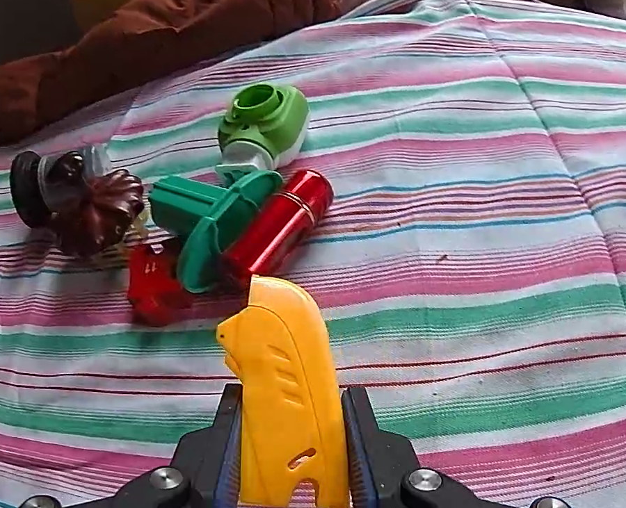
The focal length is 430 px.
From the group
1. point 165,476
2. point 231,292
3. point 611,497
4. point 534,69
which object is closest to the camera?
point 165,476

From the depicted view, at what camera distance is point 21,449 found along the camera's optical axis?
0.16 meters

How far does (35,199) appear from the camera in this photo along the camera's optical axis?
0.811 feet

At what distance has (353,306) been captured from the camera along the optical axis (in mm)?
188

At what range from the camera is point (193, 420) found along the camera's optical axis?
165mm

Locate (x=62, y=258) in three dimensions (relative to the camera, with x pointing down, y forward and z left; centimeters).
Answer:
(0.1, 24.8, 16.5)

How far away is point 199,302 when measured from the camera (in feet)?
0.68

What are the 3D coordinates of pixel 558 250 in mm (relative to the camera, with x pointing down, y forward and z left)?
(-3, 183, -118)

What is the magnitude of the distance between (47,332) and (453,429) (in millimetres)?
218

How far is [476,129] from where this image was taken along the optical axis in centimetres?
24.9

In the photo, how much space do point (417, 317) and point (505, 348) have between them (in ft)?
0.13

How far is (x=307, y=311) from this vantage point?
11.6cm

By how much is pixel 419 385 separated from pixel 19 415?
203mm

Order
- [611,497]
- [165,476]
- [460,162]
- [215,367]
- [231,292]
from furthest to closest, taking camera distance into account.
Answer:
[460,162] → [231,292] → [215,367] → [611,497] → [165,476]

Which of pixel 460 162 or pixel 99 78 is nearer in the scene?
pixel 460 162

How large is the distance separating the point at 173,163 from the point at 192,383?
169 mm

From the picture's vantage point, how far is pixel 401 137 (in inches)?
9.93

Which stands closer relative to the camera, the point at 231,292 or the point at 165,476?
the point at 165,476

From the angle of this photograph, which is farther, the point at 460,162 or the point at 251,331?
the point at 460,162

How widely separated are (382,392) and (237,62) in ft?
1.00

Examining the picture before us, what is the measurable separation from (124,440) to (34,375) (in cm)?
7.9

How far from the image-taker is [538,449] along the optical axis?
0.13m

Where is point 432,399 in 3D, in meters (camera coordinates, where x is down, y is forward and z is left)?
(0.055, 0.153, -0.046)
